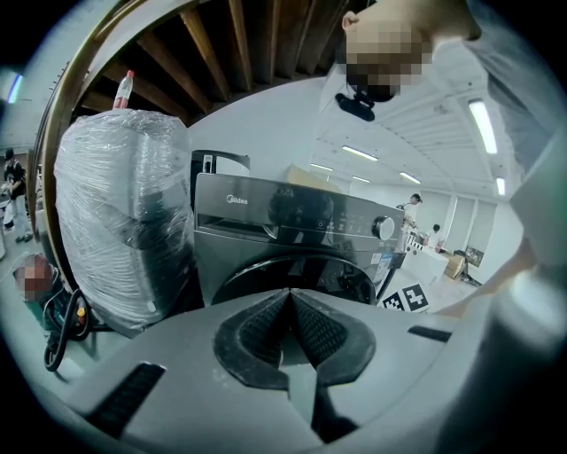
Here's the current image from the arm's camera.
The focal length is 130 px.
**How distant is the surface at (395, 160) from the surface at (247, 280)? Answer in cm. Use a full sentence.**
The 3D distance between the surface at (247, 280) and the surface at (395, 160) comes to 494.0 cm.

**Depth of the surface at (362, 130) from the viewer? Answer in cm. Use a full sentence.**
The distance between the lens and the surface at (362, 130) is 240.8 cm.

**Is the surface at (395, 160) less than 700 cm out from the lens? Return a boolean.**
True

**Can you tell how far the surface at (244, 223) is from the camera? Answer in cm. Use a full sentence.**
From the viewpoint of this photo, the surface at (244, 223) is 28.2 cm away.

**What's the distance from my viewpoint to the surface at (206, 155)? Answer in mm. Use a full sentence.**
The estimated depth of the surface at (206, 155) from the camera is 928 mm.

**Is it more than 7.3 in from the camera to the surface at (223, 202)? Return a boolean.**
True

